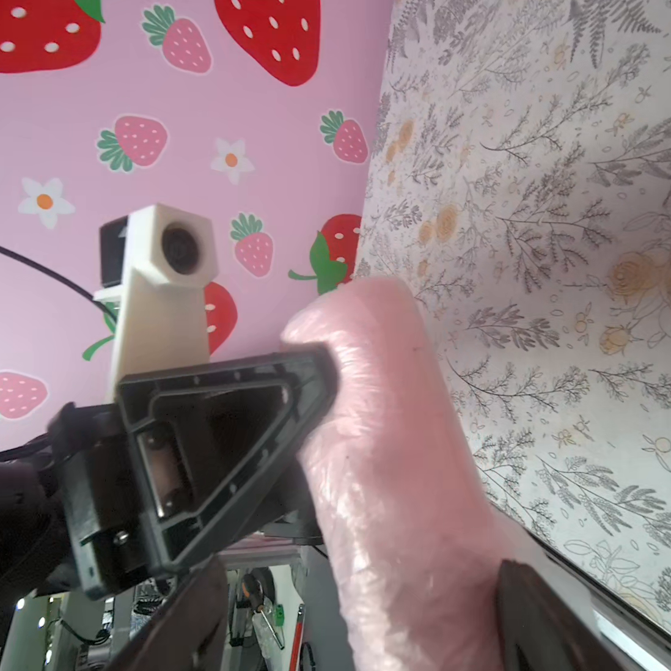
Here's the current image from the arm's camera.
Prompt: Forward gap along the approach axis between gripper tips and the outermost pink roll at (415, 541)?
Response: 1.0 cm.

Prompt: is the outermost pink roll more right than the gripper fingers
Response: Yes.

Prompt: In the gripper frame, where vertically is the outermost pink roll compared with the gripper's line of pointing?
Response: 0.5 cm up.

